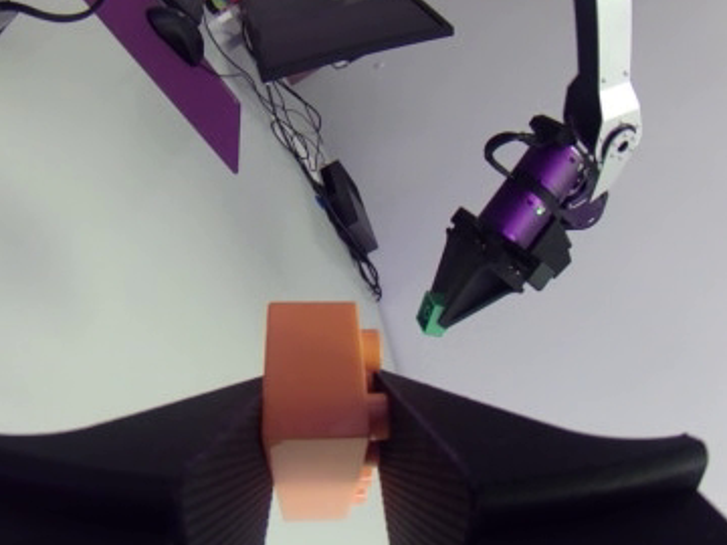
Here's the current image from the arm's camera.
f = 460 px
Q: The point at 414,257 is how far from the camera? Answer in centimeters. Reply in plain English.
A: In camera coordinates, the point at 414,257 has a depth of 110.8 cm.
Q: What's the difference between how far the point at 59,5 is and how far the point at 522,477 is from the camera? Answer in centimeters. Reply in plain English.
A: Behind the point at 522,477, at a greater camera distance, sits the point at 59,5, by 28.4 cm.
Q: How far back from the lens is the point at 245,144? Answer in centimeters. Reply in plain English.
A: In this image, the depth of the point at 245,144 is roughly 70.0 cm.
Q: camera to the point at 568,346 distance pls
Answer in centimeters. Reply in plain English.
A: The camera's distance to the point at 568,346 comes out to 79.2 cm.
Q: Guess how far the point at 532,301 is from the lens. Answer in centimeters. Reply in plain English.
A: In this image, the depth of the point at 532,301 is roughly 87.5 cm.
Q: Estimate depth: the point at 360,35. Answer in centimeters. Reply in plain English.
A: The camera's distance to the point at 360,35 comes out to 76.2 cm.
